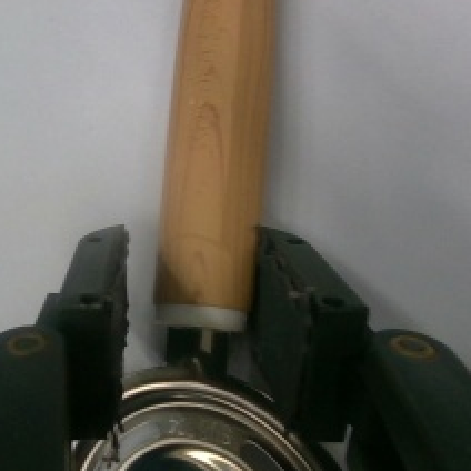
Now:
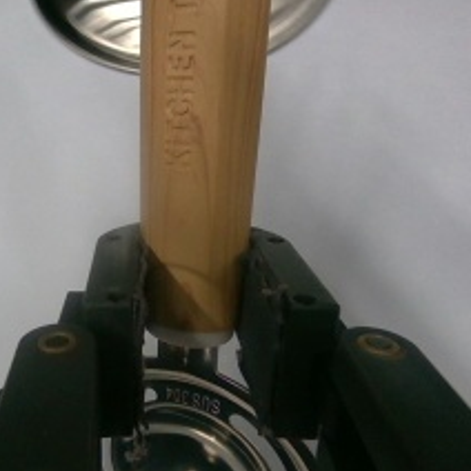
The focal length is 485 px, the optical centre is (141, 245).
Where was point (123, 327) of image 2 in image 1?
on the gripper
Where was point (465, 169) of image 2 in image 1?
out of view
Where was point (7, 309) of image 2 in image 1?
out of view
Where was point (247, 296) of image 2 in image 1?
on the gripper
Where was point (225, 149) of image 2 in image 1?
moved
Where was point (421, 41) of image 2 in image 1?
out of view
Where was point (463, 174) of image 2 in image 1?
out of view
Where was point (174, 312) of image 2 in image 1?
moved
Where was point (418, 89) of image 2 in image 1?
out of view
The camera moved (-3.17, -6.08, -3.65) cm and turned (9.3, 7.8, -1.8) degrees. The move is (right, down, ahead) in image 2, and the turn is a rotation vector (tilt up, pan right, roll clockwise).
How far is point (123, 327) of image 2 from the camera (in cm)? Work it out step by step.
Same point in image 1: it moves with the camera, so can't triangulate
Estimated depth ~ 7.6 cm
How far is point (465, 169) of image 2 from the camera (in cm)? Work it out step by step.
Same point in image 1: out of view, so can't triangulate
Estimated depth ~ 17.9 cm
